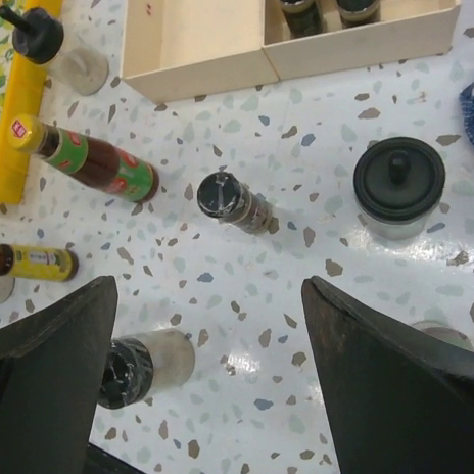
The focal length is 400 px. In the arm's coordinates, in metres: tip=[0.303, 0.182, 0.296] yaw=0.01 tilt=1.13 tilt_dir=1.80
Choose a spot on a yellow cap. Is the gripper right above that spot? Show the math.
Yellow cap: at (25, 132)
Going straight down, the gripper lands at: (330, 306)
Offset right in the picture ≈ -0.210 m
Offset up in the picture ≈ 0.141 m
Picture right, in the arm's axes = (cos(yaw), sin(yaw)) = (cos(0.01), sin(0.01)) = (1.000, 0.010)
Picture up, in the arm's axes = (-sin(yaw), cos(yaw)) = (-0.010, 1.000)
Move = offset right × picture right + offset up × picture up = -0.210 × (1.000, 0.010) + 0.141 × (-0.010, 1.000) = (-0.211, 0.139) m
Goal = tip + move = (0.303, 0.182) + (-0.211, 0.139) = (0.092, 0.321) m
Length of the move = √((-0.211)² + 0.139²) = 0.253 m
Lined up (within 0.02 m)? 0.253 ≥ 0.02, so no
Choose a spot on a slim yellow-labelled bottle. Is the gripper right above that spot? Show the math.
Slim yellow-labelled bottle: at (11, 259)
Going straight down, the gripper lands at: (330, 306)
Offset right in the picture ≈ -0.324 m
Offset up in the picture ≈ 0.052 m
Picture right, in the arm's axes = (cos(yaw), sin(yaw)) = (cos(0.01), sin(0.01)) = (1.000, 0.010)
Picture up, in the arm's axes = (-sin(yaw), cos(yaw)) = (-0.010, 1.000)
Move = offset right × picture right + offset up × picture up = -0.324 × (1.000, 0.010) + 0.052 × (-0.010, 1.000) = (-0.325, 0.049) m
Goal = tip + move = (0.303, 0.182) + (-0.325, 0.049) = (-0.022, 0.231) m
Length of the move = √((-0.325)² + 0.049²) = 0.329 m
Lined up (within 0.02 m)? 0.329 ≥ 0.02, so no
